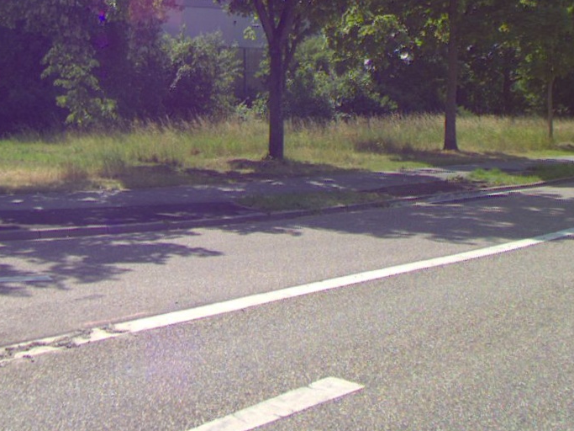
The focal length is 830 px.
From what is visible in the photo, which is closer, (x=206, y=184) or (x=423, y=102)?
(x=206, y=184)

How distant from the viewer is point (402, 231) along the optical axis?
1229 cm

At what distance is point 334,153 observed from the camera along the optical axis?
83.0ft

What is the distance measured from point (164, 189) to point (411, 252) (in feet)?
21.6

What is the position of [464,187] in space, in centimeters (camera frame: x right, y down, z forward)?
(366, -63, 1915)

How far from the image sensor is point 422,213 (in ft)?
48.3

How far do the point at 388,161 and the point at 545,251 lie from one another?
48.9 ft

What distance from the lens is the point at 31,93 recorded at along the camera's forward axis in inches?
1288

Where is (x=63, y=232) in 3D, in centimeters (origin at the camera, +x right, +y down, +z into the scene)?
(-292, 25, 1079)

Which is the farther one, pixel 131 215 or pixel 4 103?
pixel 4 103

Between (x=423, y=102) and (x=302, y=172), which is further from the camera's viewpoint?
(x=423, y=102)

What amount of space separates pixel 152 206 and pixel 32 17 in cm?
432

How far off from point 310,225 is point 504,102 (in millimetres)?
58392

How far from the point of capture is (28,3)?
13960 millimetres

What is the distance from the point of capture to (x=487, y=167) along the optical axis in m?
25.0

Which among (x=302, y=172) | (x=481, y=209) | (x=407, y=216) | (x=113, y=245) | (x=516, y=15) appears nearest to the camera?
(x=113, y=245)

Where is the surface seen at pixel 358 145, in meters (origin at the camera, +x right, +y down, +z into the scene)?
(2.32, -2.31, 29.31)

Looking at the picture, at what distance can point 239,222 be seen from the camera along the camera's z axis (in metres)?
12.8

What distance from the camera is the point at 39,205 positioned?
12.4m

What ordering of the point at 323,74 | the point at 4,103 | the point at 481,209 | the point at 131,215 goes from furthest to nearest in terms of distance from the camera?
the point at 323,74
the point at 4,103
the point at 481,209
the point at 131,215

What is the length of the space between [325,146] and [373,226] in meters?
17.4

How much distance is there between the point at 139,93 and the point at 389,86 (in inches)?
702

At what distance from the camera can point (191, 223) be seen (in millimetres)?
12198
